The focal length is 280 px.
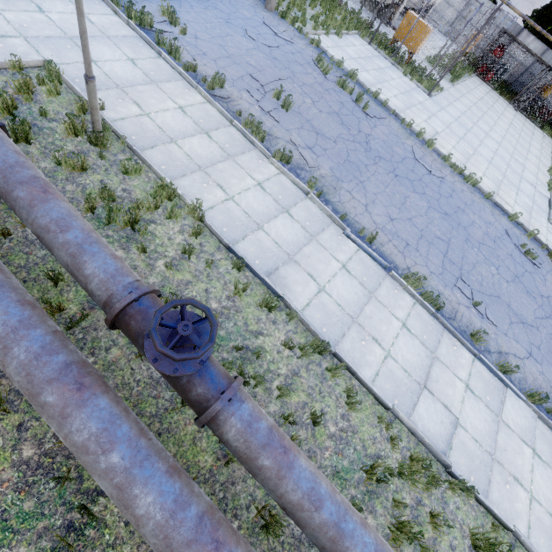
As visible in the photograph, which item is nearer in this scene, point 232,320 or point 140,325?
point 140,325

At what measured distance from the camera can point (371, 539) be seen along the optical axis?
3121 mm

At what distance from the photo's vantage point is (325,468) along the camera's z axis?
177 inches

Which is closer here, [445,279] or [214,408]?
[214,408]

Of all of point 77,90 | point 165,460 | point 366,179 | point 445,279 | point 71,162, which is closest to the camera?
point 165,460

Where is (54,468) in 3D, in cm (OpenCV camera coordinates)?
(-265, 230, 336)

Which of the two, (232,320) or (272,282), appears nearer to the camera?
(232,320)

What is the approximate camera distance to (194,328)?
3012mm

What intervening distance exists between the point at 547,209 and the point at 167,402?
796 inches

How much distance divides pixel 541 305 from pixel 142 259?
1260 cm

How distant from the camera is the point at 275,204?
7.10 meters

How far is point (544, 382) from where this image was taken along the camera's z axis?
7.71m

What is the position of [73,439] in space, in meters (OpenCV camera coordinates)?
(-1.90, 1.53, 2.65)

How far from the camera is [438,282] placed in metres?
8.10

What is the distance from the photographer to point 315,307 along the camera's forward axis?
599 centimetres

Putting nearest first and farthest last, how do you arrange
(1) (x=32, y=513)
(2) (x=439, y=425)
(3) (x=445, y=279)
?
(1) (x=32, y=513) < (2) (x=439, y=425) < (3) (x=445, y=279)

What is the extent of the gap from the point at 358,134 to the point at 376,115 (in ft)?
8.23

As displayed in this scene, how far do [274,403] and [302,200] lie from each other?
510 centimetres

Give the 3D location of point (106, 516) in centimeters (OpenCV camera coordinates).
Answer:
(-201, 285, 333)

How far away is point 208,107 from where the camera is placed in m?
8.01

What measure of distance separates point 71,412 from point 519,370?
32.5ft

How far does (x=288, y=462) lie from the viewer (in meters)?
3.16

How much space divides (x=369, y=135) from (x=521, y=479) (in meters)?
11.2
